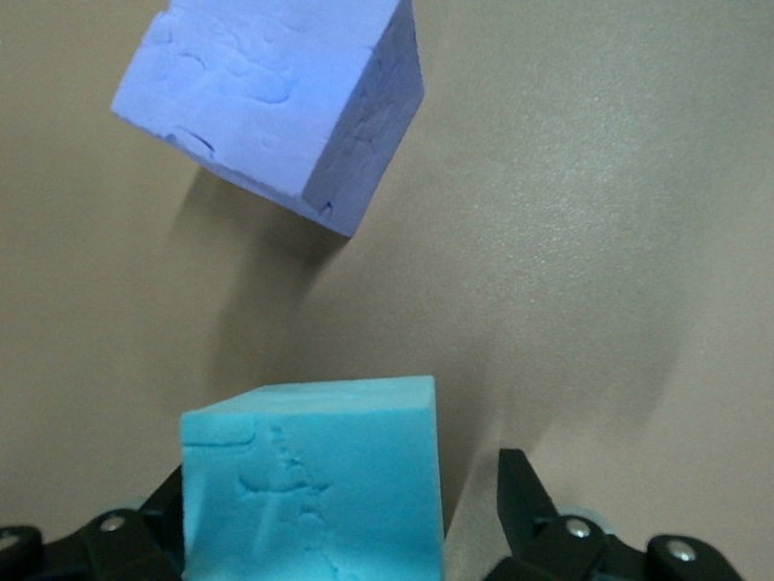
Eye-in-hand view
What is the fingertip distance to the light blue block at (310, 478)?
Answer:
5.9 centimetres
